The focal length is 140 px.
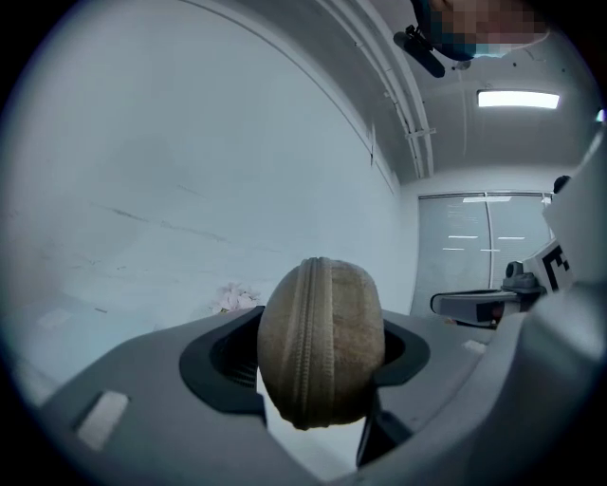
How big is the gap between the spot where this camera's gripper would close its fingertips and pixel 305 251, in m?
0.492

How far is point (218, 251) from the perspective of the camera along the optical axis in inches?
14.53

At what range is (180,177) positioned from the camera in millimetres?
286

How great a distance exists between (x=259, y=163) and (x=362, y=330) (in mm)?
523

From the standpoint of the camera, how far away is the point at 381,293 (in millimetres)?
1358

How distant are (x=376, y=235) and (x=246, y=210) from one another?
43.17 inches

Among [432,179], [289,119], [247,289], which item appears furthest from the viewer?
[432,179]

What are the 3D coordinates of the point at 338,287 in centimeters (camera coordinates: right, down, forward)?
(1.9, 2.5, 7.7)

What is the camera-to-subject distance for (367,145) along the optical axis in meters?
1.072

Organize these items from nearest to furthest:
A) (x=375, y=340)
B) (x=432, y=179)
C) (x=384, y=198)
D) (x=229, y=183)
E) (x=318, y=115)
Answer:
(x=375, y=340) < (x=229, y=183) < (x=318, y=115) < (x=384, y=198) < (x=432, y=179)

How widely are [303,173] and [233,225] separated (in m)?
0.370

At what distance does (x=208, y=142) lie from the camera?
321mm

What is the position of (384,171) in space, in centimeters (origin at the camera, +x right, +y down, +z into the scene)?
(90.0, -79.6, 140.3)

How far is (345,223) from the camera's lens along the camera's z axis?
81.2 cm

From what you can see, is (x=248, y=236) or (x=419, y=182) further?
(x=419, y=182)

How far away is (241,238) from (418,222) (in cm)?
232.9

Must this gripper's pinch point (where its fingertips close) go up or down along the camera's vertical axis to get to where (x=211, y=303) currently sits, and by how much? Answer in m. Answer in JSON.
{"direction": "down", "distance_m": 0.125}

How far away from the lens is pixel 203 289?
339mm

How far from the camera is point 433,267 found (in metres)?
1.555

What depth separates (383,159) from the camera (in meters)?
1.408

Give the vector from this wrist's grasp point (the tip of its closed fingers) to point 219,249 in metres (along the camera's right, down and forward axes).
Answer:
(-0.250, -0.032, 0.261)

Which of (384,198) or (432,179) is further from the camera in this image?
(432,179)

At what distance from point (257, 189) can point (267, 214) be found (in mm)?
92

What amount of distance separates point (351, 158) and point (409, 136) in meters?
1.123

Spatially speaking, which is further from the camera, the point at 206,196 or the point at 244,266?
the point at 244,266

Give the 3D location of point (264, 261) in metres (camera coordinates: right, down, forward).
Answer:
(-0.138, 0.067, 0.471)

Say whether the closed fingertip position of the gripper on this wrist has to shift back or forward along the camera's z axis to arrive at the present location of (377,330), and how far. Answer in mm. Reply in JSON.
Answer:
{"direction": "back", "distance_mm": 46}
